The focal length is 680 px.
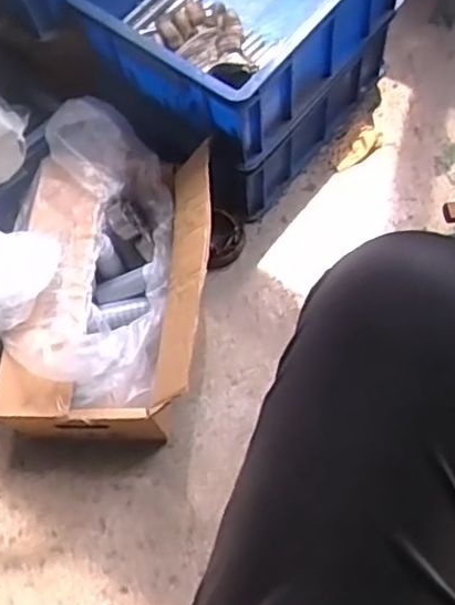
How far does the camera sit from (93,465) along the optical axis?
0.892m

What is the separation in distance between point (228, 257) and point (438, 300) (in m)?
0.586

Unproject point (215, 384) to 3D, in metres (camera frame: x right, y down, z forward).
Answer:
(-0.016, 0.110, 0.919)

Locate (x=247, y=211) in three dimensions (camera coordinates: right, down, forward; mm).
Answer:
(30, -134, 998)

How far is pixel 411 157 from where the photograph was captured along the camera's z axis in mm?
1054

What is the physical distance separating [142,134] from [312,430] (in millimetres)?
662

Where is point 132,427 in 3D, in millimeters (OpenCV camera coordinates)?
(-114, 150, 828)

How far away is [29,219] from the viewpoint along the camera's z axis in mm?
922

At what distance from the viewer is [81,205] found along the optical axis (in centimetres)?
91.5

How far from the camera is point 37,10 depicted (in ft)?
2.745

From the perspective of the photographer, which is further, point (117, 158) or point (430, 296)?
point (117, 158)

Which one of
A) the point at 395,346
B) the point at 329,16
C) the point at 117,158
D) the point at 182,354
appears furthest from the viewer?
the point at 117,158

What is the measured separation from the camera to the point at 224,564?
1.479 ft

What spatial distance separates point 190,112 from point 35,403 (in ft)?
1.358

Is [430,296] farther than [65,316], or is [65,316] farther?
[65,316]

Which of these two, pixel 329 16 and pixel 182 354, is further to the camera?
pixel 329 16

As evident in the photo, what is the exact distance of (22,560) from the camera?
847mm

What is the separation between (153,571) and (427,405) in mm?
541

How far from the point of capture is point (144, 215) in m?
0.966

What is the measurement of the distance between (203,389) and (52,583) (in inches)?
11.51

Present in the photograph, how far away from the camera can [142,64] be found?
878mm

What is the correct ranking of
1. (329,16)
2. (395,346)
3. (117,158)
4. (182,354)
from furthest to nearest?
(117,158) → (329,16) → (182,354) → (395,346)

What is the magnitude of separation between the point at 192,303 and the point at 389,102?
1.833 ft
